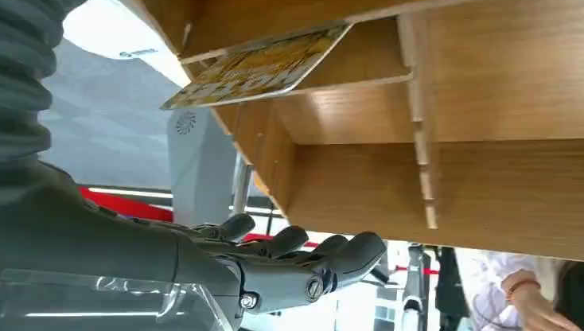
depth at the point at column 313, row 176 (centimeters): 27.2
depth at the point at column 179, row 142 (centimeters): 118.9
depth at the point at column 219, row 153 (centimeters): 119.7
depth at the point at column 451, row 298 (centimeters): 99.0
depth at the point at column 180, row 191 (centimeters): 113.3
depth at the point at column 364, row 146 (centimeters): 26.1
